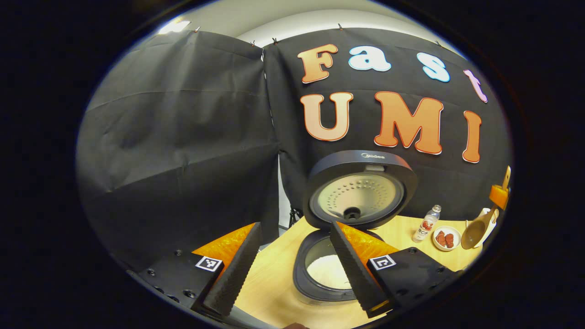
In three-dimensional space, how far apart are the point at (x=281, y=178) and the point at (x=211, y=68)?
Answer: 41.6 inches.
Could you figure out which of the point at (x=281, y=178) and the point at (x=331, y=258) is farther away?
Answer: The point at (x=281, y=178).
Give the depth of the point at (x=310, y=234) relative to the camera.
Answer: 14.2 inches.
